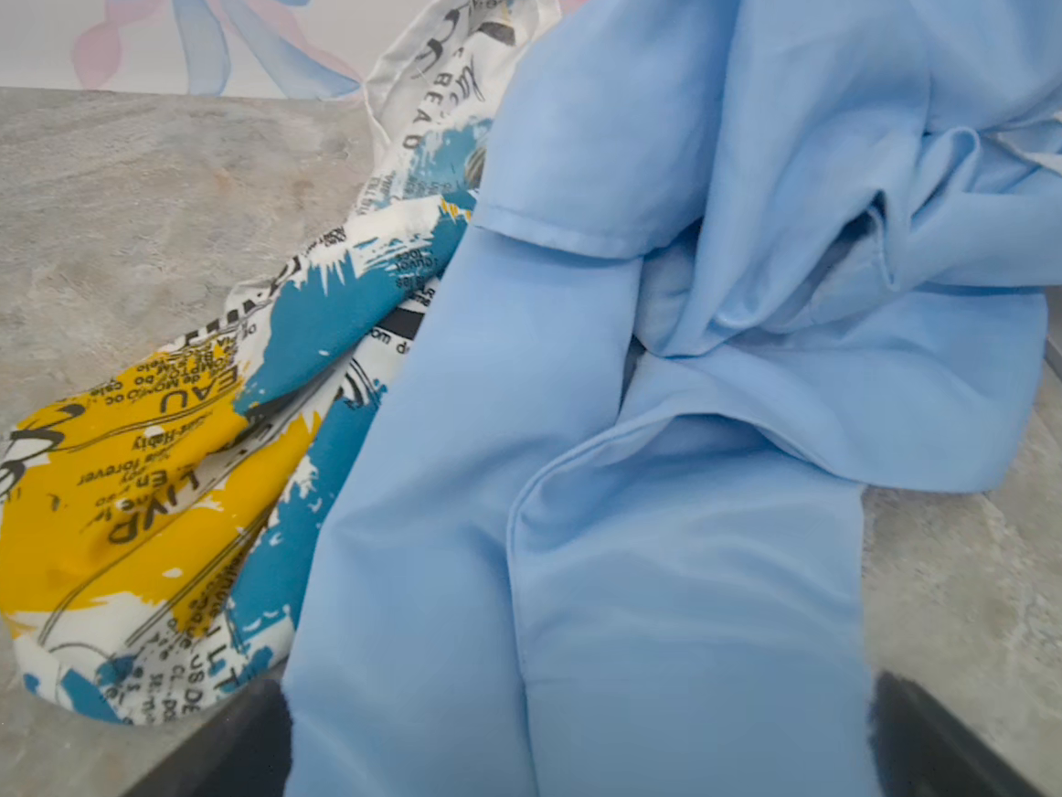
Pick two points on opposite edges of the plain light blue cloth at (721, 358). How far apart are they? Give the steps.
Physical size ≈ 20.0 cm
Opposite edges: (458, 252), (1002, 472)
Size in pixels = √((1002 − 458)² + (472 − 252)²) = 587 px
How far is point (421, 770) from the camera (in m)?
0.140
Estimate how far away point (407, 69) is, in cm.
25.5
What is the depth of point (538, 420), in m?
0.176
